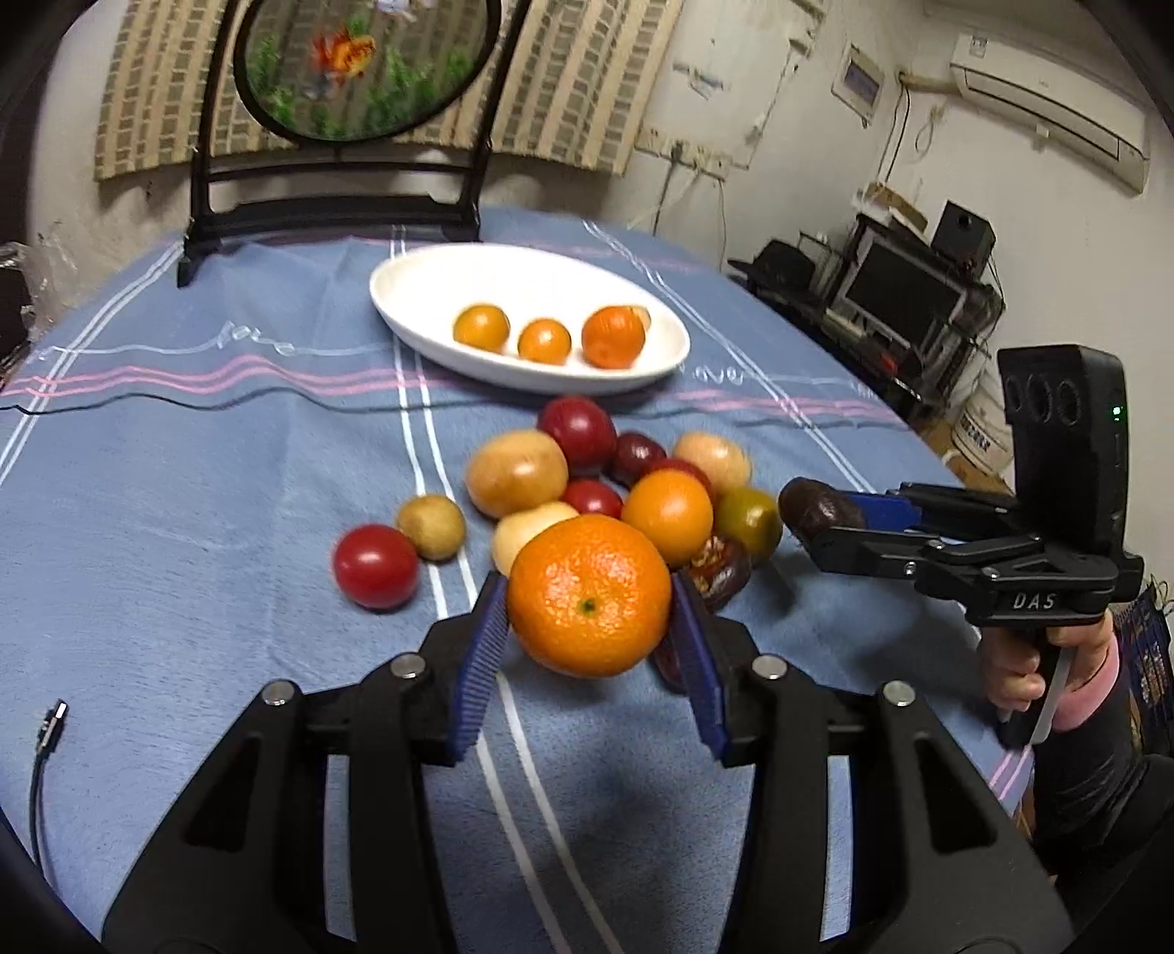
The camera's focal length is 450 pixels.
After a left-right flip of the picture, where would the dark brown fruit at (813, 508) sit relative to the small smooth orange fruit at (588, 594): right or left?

Left.

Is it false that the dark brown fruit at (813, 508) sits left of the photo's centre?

Yes.

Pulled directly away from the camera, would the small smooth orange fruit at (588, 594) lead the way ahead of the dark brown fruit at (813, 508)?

No.

